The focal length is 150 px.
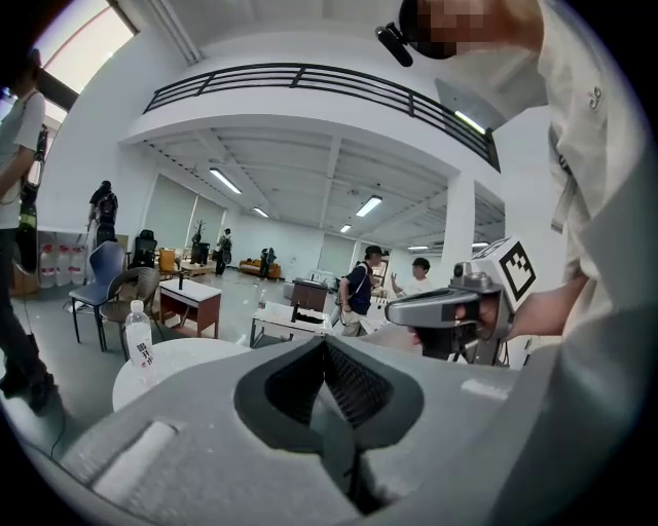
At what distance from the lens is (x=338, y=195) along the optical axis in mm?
3506

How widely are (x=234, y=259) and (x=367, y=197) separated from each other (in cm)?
435.6

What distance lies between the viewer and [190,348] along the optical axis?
1.362 feet

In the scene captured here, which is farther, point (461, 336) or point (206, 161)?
point (206, 161)

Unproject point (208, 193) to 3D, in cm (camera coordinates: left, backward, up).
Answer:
(375.7, -409.2, 218.5)

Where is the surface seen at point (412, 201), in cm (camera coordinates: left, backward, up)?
(-174.3, -273.8, 118.2)

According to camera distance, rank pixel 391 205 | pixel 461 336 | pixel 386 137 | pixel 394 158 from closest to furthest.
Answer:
1. pixel 461 336
2. pixel 386 137
3. pixel 394 158
4. pixel 391 205

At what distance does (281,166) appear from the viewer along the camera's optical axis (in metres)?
2.593

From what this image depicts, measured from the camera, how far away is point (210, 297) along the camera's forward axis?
54.71 inches

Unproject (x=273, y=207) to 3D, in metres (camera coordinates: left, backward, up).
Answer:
(1.569, -4.529, 1.678)

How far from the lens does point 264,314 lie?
51.81 inches

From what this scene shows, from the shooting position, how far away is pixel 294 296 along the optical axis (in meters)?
3.477

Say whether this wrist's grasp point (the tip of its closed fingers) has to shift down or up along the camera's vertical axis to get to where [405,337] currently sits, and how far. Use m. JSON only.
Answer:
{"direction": "down", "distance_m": 0.409}

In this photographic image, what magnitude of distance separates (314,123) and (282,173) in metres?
1.879

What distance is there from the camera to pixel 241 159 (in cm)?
247.0

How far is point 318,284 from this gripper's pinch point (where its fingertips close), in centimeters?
348.4

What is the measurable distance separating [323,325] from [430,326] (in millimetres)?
1371

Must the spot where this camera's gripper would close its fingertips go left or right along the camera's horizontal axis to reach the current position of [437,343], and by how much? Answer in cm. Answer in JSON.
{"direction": "right", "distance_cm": 13.0}

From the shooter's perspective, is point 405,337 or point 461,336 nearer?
point 461,336

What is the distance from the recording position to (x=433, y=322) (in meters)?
0.135

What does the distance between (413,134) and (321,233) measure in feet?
12.236

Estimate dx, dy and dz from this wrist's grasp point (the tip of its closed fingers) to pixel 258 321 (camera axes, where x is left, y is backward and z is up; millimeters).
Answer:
(586, -1138, -470)

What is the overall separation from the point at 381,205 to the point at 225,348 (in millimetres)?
3853

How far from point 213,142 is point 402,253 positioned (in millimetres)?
5375

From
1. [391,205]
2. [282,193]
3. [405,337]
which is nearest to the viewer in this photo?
[405,337]

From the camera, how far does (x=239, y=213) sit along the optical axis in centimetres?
460.5

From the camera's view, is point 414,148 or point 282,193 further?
point 282,193
